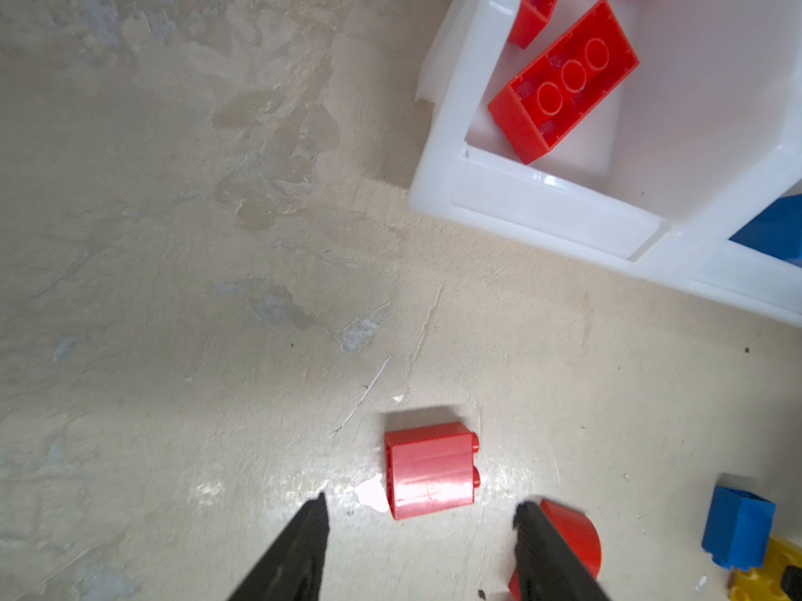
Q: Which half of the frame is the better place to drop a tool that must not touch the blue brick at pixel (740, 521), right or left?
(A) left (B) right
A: A
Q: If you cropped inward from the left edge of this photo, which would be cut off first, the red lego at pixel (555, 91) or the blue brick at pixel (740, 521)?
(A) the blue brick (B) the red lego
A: B
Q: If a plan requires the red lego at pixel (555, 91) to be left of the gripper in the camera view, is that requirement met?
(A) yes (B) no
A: B
